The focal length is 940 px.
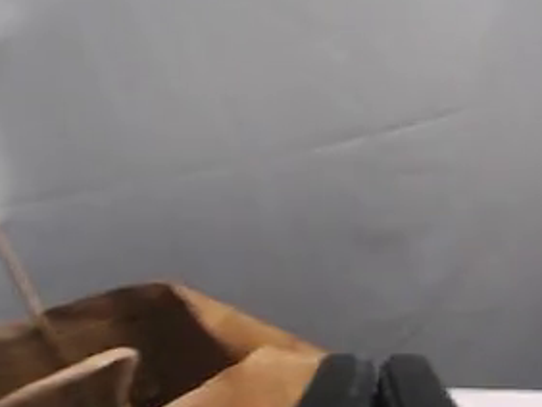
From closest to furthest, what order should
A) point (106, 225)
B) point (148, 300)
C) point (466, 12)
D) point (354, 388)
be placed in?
1. point (354, 388)
2. point (148, 300)
3. point (466, 12)
4. point (106, 225)

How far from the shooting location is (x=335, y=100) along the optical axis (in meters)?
1.080

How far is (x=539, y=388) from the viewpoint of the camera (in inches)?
44.96

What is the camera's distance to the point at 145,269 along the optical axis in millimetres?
1280

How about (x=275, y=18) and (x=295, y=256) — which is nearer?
(x=275, y=18)

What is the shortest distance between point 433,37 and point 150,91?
0.353 meters

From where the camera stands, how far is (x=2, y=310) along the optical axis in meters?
1.378

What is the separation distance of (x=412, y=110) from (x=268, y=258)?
0.283 m

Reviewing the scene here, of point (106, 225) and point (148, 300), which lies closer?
point (148, 300)

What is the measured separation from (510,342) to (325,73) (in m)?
0.396

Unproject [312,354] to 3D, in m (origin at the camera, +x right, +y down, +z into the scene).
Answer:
(0.016, 0.060, 0.373)

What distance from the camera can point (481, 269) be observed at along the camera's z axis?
1.109m

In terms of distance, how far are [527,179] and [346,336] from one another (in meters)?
0.328

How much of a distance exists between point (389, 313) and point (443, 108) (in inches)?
11.28

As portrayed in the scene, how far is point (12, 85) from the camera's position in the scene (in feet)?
4.001

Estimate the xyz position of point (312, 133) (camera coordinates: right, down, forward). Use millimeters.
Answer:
(48, -82, 1109)

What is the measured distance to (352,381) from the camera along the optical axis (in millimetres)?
108

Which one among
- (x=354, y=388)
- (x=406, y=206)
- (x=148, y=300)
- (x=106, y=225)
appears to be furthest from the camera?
(x=106, y=225)

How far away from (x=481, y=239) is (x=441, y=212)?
5.7 centimetres

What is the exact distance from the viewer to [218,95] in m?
1.128

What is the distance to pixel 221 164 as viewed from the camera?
1.168 m

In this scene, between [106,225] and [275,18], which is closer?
[275,18]

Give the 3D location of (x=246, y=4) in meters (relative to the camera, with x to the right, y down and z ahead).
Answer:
(-0.026, -0.222, 1.064)
